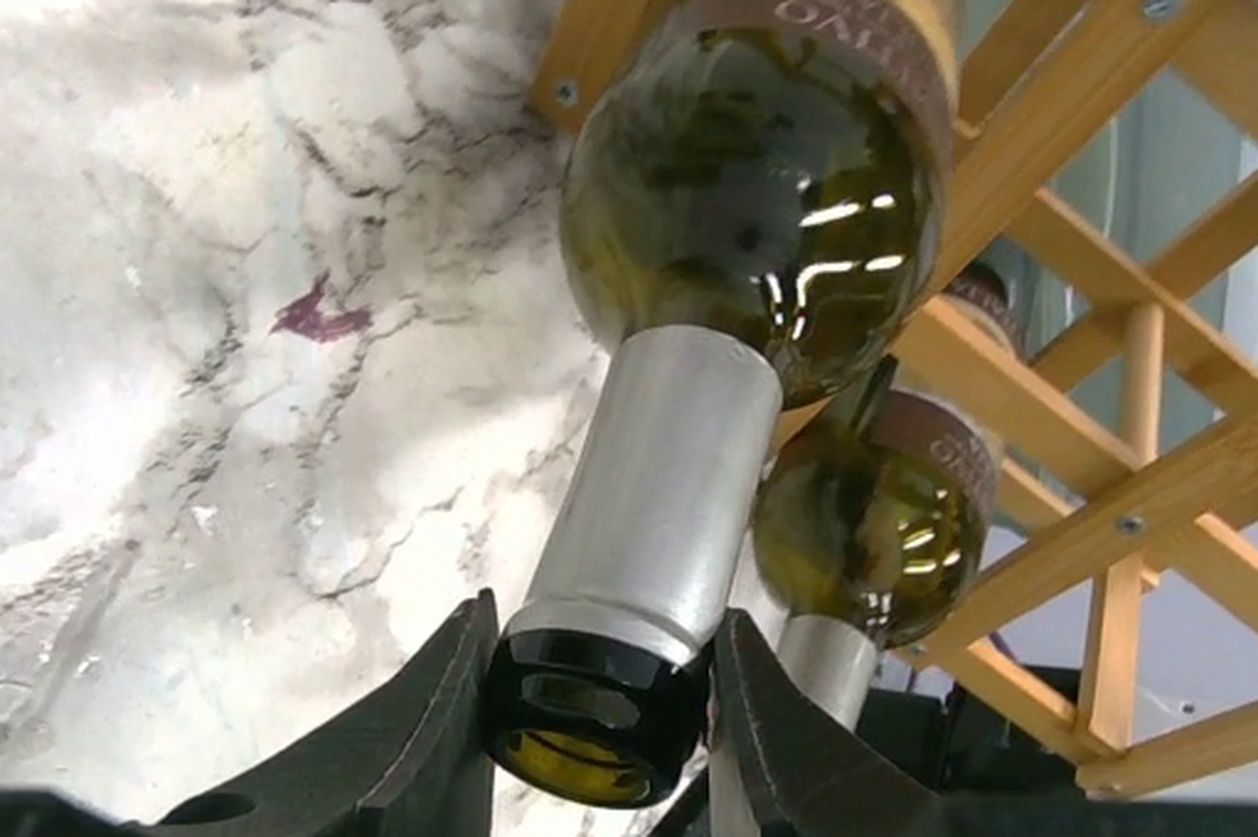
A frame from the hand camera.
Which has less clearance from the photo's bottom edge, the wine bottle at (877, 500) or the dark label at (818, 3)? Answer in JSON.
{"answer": "the wine bottle"}
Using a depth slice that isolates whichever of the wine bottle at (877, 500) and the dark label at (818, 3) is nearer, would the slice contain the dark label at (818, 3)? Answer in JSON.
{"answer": "yes"}
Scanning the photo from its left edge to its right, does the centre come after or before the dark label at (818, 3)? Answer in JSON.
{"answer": "before"}
